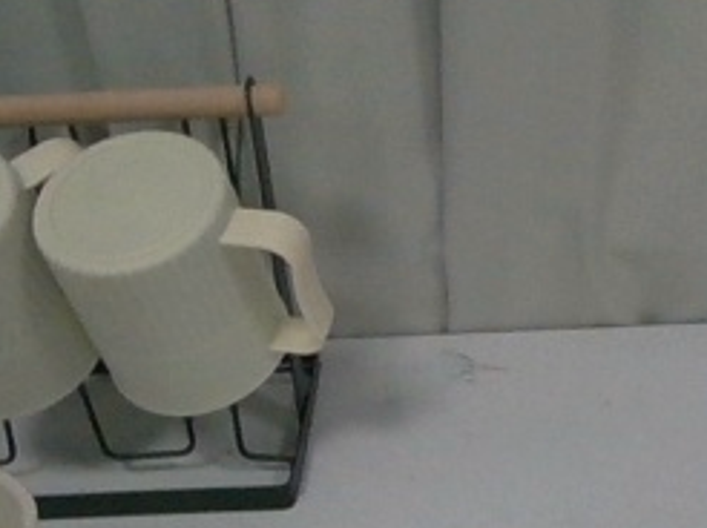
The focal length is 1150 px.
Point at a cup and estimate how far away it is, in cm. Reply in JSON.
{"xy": [148, 239], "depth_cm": 42.8}
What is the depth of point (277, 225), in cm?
44.2
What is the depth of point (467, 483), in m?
0.543
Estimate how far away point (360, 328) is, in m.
0.659
